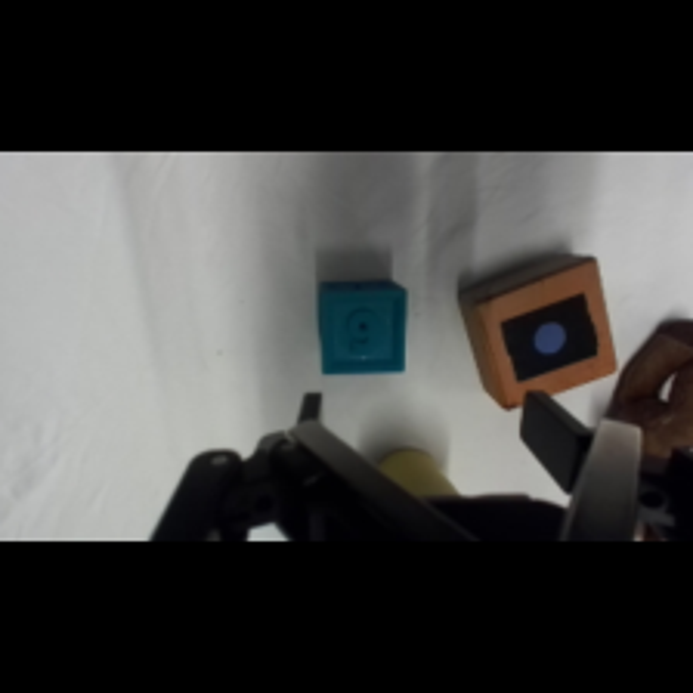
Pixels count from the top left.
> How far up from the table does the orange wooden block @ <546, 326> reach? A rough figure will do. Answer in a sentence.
In this pose, the height of the orange wooden block @ <546, 326> is 38 mm.
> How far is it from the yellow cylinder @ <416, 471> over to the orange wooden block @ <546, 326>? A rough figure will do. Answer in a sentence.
The distance of the yellow cylinder @ <416, 471> from the orange wooden block @ <546, 326> is about 143 mm.
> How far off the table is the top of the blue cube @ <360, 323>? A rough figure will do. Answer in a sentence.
The top of the blue cube @ <360, 323> is 49 mm above the table.
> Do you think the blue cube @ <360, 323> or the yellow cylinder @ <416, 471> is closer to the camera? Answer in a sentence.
Comparing how far the blue cube @ <360, 323> and the yellow cylinder @ <416, 471> are from the camera, the nearer is the blue cube.
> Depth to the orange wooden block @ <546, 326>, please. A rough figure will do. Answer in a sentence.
Relative to the camera, the orange wooden block @ <546, 326> sits at a depth of 261 mm.
